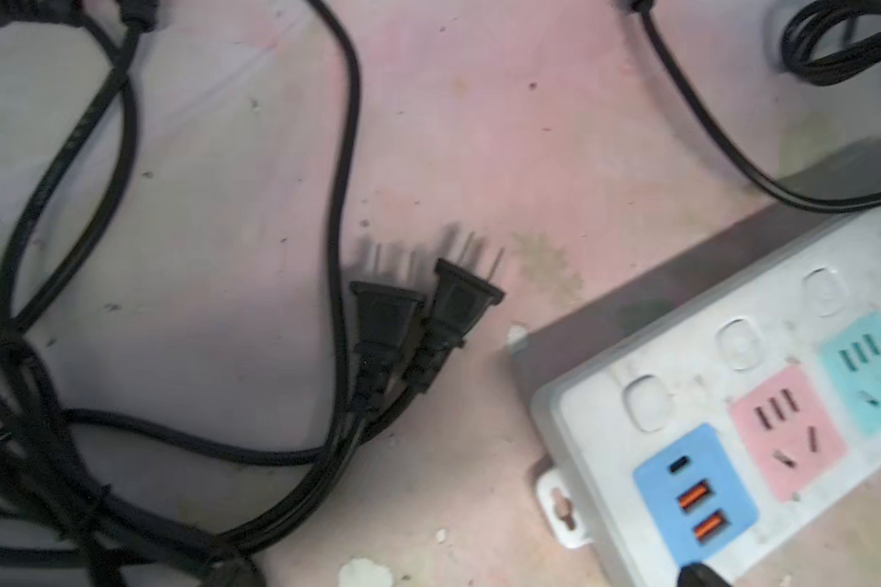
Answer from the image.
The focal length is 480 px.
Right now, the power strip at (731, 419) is 4.4 inches from the gripper tips.
